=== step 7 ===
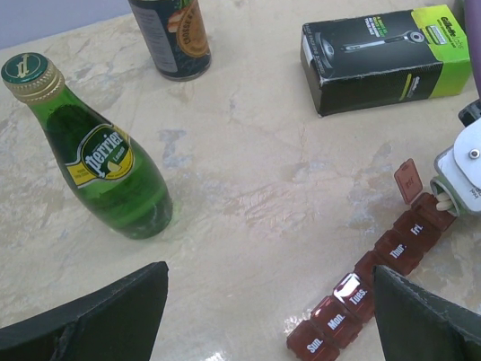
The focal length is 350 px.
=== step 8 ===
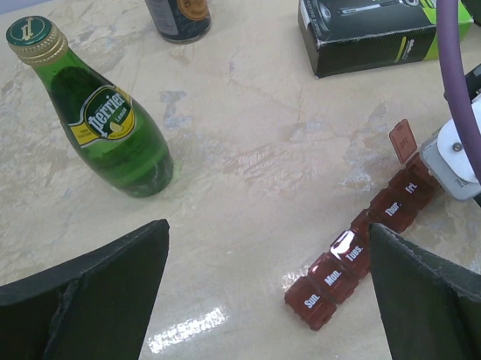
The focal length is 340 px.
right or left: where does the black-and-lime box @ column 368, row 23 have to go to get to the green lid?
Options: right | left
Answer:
left
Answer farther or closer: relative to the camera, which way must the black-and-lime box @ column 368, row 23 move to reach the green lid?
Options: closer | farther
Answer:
closer
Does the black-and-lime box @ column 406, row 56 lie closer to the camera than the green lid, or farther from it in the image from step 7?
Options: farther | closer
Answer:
farther
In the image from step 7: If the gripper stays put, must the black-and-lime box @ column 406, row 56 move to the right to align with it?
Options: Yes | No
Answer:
No
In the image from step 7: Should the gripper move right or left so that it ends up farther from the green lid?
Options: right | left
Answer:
right
